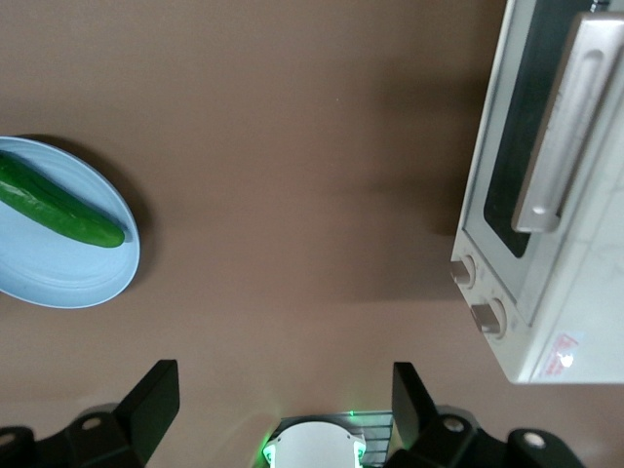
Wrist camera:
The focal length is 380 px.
First claim: the silver handle is closer to the camera than the knobs. Second claim: the knobs is closer to the camera than the silver handle. Which should be accepted, the first claim or the second claim?
The first claim.
Without any mirroring error, which side of the gripper does the knobs show up on in the camera image, right or left?
Right.
If the gripper moved left, as seen from its wrist camera, would that carry it toward the silver handle?
No.
If someone accidentally deleted half the image and the knobs survived, which half went, right or left?
Left.
Relative to the silver handle, is the camera's pointing error a leftward one?
Yes.
Suppose the silver handle and the knobs traded spots. Would the silver handle then be nearer the camera than the knobs?
No.
